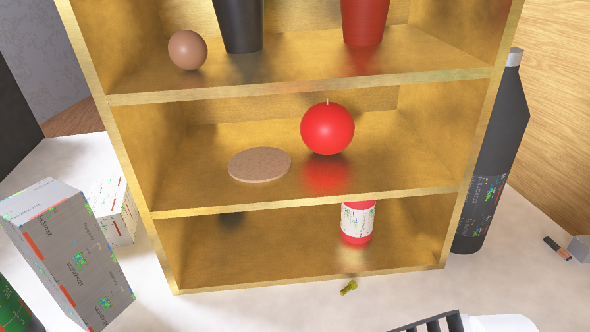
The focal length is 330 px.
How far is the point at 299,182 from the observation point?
1.450ft

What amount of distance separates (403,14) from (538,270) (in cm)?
44.9

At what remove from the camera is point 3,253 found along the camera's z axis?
0.584 meters

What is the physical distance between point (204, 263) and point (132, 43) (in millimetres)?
335

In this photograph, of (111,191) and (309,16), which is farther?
(111,191)

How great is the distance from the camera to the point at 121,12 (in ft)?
1.228

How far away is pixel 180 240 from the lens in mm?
511

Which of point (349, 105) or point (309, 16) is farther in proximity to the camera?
point (349, 105)

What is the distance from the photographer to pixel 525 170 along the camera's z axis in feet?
2.367

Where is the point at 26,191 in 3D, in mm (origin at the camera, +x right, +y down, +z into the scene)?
(-315, 30, 386)

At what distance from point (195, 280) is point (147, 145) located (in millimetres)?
220

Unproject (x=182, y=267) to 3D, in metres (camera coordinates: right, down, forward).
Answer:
(-0.175, 0.157, 0.510)

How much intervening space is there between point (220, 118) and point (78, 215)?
28.8 cm

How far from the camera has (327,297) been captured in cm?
47.9

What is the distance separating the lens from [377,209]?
61.7 centimetres

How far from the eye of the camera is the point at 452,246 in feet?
1.741

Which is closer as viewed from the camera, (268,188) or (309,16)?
(268,188)
